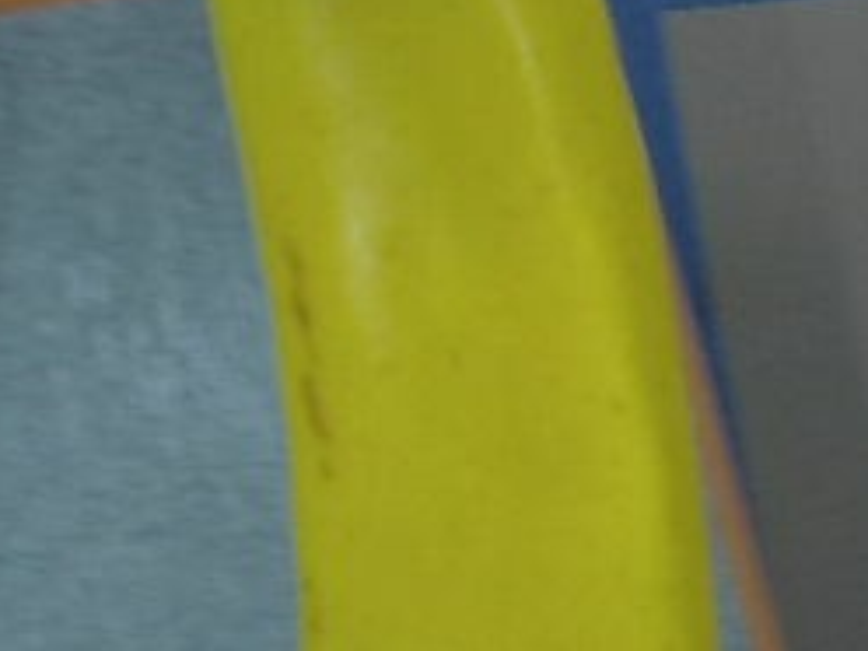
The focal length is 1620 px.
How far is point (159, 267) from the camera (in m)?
0.272
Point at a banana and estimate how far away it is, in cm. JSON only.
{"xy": [421, 365], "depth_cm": 14.7}
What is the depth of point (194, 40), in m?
0.278
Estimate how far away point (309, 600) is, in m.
0.151
